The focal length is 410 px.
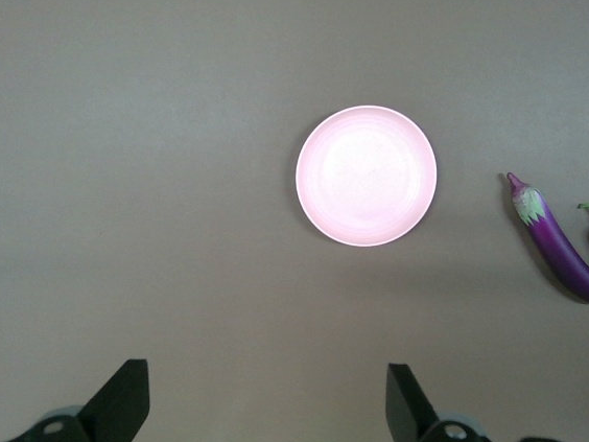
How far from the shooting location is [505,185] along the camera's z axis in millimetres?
593

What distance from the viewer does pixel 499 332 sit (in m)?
0.625

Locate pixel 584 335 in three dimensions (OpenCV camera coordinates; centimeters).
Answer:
(45.1, 17.9, 62.0)

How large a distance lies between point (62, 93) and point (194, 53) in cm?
21.0

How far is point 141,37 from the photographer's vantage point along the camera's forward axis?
0.587 metres

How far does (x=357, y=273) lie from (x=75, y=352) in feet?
1.596

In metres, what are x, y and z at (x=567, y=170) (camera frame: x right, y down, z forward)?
(0.397, -0.073, 0.587)

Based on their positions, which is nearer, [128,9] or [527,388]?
[128,9]

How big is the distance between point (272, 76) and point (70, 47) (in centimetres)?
29.9

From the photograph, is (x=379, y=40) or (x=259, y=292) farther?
(x=259, y=292)

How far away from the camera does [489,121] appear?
0.581m

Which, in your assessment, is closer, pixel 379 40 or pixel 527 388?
pixel 379 40

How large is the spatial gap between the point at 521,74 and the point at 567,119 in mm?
93

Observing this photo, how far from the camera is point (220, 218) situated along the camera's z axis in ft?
2.035

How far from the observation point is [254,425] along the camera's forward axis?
2.199ft

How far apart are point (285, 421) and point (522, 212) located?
0.496m

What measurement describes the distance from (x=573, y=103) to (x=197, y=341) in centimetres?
66.3

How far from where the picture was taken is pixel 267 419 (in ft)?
2.187

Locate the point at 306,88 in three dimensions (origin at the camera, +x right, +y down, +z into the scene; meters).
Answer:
(0.017, -0.190, 0.586)

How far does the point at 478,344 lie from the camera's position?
2.063 ft

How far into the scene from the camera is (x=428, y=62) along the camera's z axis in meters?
0.573
